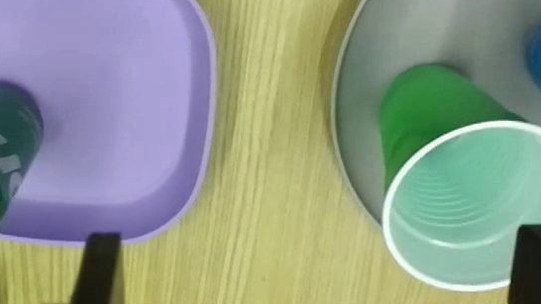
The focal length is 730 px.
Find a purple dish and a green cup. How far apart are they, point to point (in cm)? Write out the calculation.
Purple dish: pixel (58, 19), depth ≈ 41.8 cm
Green cup: pixel (486, 175), depth ≈ 40.8 cm
Difference across the image ≈ 25.8 cm
Depth difference = 41.8 - 40.8 = 1.0 cm
Total distance = sqrt(difference across the image^2 + depth difference^2) = sqrt(25.8^2 + 1.0^2) = 25.8 cm
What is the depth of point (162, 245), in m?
0.49
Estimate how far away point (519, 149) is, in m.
0.38
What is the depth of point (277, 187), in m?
0.47
